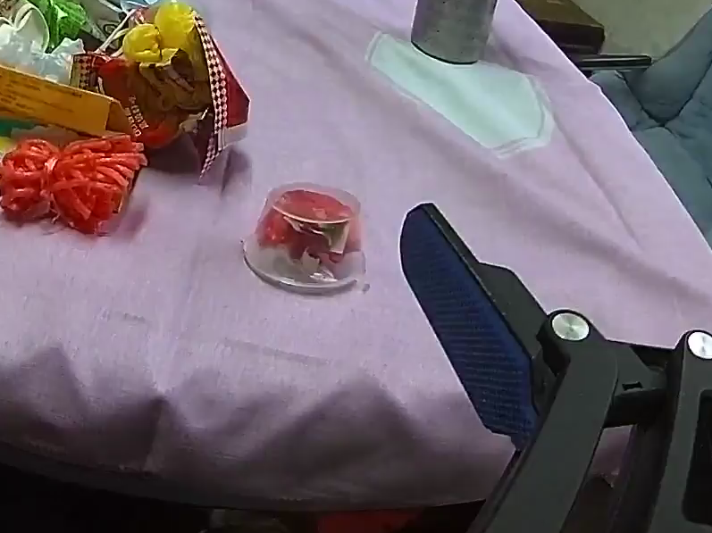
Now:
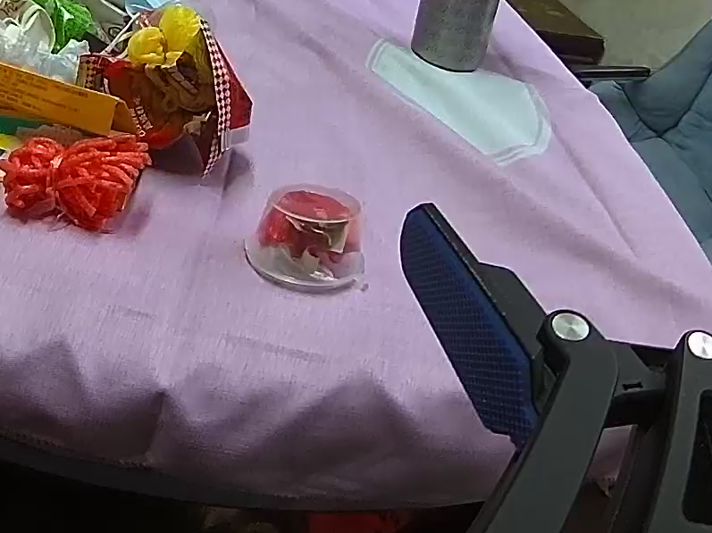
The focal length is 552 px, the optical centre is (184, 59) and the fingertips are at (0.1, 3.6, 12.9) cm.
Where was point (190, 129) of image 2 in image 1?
[187, 127]
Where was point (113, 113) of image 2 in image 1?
[107, 113]
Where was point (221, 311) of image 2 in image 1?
[218, 314]
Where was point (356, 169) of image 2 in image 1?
[356, 166]
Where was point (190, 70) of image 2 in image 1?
[186, 68]
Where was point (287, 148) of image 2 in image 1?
[285, 146]
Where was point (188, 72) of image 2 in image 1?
[183, 70]
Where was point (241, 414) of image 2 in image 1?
[240, 420]
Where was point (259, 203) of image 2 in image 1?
[257, 202]
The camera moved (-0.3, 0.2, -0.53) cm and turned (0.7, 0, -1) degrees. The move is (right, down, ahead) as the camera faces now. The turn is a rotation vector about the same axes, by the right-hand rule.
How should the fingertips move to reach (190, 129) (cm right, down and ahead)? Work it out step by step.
In image 1: (187, 127)
Lens distortion: small
Corrected for the turn = (187, 127) rotated by (-0.7, 0, 1) degrees = (186, 134)
Disparity in y = 134 − 129 = 5 px, too small to triangulate
Estimated depth ≈ 28.5 cm
Right of the camera = (x − centre x) × depth / focal length = (190 − 184) × 28.5 / 552 = 0.3 cm
Down from the camera = (y − centre y) × depth / focal length = (129 − 59) × 28.5 / 552 = 3.6 cm
From the fingertips = (right, down, depth) − fingertips = (0.3, 3.6, 28.5) − (0.1, 3.6, 12.9) = (0.2, 0.0, 15.6) cm
Would closing now pinch that exact spot? no
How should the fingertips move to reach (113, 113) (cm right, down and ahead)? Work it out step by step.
In image 1: (107, 113)
Lens distortion: small
Corrected for the turn = (107, 113) rotated by (-0.7, 0, 1) degrees = (106, 118)
Disparity in x = 106 − 113 = -7 px, too small to triangulate
Estimated depth ≈ 26.2 cm
Right of the camera = (x − centre x) × depth / focal length = (113 − 184) × 26.2 / 552 = -3.4 cm
Down from the camera = (y − centre y) × depth / focal length = (113 − 59) × 26.2 / 552 = 2.6 cm
From the fingertips = (right, down, depth) − fingertips = (-3.4, 2.6, 26.2) − (0.1, 3.6, 12.9) = (-3.5, -1.0, 13.3) cm
Would closing now pinch that exact spot? no
